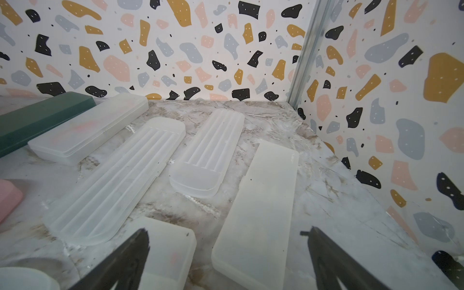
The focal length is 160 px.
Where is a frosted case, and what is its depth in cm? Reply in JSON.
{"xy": [197, 172], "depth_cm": 23.8}
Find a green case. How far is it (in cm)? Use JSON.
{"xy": [44, 118], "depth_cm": 29.2}
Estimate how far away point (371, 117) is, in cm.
30.6
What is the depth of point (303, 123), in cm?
40.7
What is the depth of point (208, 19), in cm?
38.5
